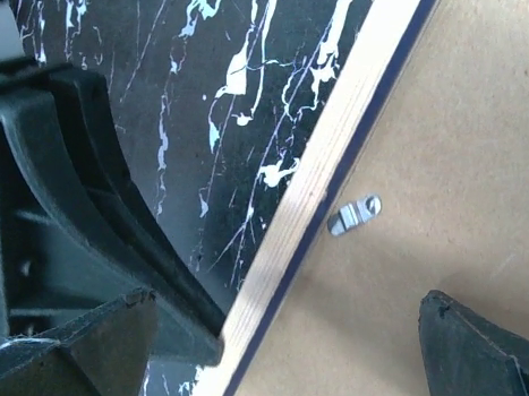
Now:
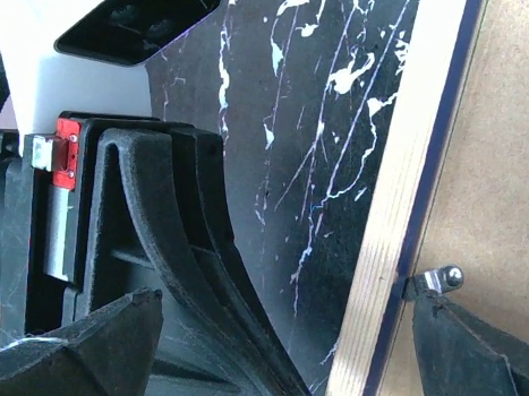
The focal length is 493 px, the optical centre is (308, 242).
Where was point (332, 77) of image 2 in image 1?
[262, 170]
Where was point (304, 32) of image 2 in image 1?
[239, 121]
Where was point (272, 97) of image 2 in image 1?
[208, 172]
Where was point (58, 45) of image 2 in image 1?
moved
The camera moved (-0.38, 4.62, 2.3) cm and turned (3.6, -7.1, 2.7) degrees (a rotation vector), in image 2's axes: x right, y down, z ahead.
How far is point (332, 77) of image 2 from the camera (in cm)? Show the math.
In image 1: (262, 170)
Lens distortion: small
Without the rotation = (262, 170) rotated by (-3.6, 7.1, -2.7) degrees = (321, 202)
Disparity in y = 202 − 77 = 125 px
Pixels from centre = 202 − 242 = -40 px
Depth = (focal length × move down − pixels from centre × move ahead) / disparity = (493 × 4.62 − (-40) × 2.3) / 125 = (2277.66 − (-92)) / 125 = 2369.66 / 125 = 19.0 cm
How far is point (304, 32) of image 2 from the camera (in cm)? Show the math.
In image 1: (239, 121)
Lens distortion: small
Without the rotation = (239, 121) rotated by (-3.6, 7.1, -2.7) degrees = (296, 156)
Disparity in y = 156 − 32 = 124 px
Pixels from centre = 156 − 242 = -86 px
Depth = (focal length × move down − pixels from centre × move ahead) / disparity = (493 × 4.62 − (-86) × 2.3) / 124 = (2277.66 − (-197.8)) / 124 = 2475.46 / 124 = 20.0 cm
